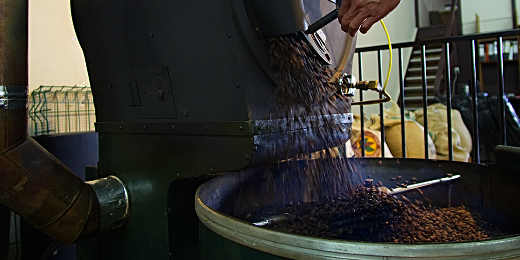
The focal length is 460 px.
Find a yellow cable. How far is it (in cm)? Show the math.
Pixel: (386, 82)
Edges: (375, 103), (384, 23)
Size in the image = √((384 − 375)² + (103 − 23)²) = 81 px
True size ≈ 28.4 cm
Depth = focal length × true size ÷ size in the image = 460 × 28.4 ÷ 81 = 161.3 cm
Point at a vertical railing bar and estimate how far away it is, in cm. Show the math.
Pixel: (474, 105)
Edges: (472, 39), (476, 162)
Size in the image = √((476 − 472)² + (162 − 39)²) = 123 px
True size ≈ 54.9 cm
Depth = focal length × true size ÷ size in the image = 460 × 54.9 ÷ 123 = 205.3 cm
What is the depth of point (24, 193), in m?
1.292
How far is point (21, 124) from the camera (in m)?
1.314
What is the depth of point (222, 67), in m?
1.253
